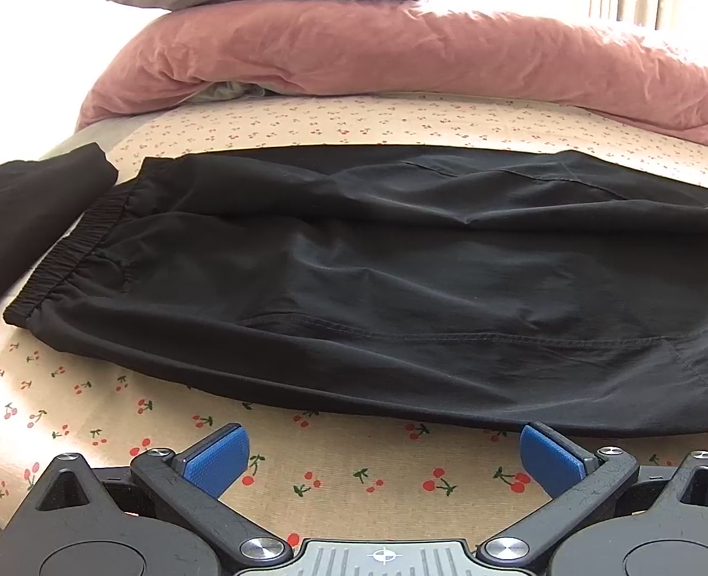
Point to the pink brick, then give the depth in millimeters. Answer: Not visible.
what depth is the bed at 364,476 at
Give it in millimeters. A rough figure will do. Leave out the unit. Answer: 177
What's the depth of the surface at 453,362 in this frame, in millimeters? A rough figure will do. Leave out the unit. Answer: 216
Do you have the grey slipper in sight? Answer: No.
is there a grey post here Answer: No.
